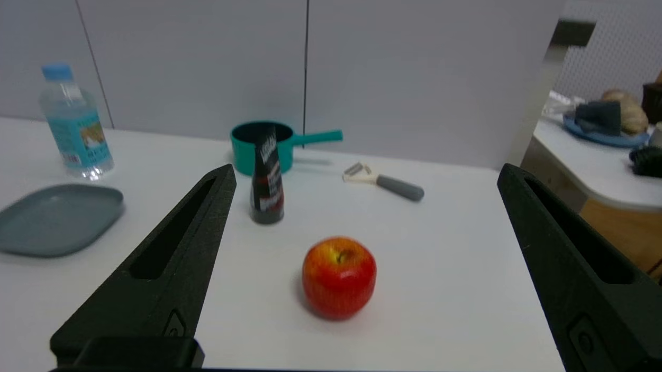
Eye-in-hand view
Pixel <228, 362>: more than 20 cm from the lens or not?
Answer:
yes
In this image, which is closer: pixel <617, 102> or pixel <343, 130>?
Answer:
pixel <343, 130>
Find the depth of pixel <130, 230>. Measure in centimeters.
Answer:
45.9 cm
